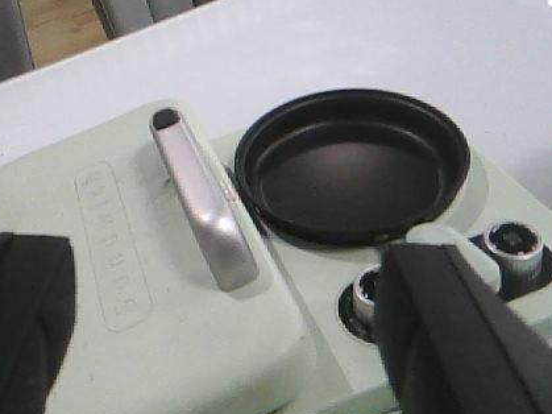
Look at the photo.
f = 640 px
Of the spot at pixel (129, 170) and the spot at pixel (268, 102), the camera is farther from the spot at pixel (268, 102).
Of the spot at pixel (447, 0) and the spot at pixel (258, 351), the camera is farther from the spot at pixel (447, 0).
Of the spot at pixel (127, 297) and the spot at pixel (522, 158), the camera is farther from the spot at pixel (522, 158).
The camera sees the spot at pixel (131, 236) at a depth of 14.9 inches.
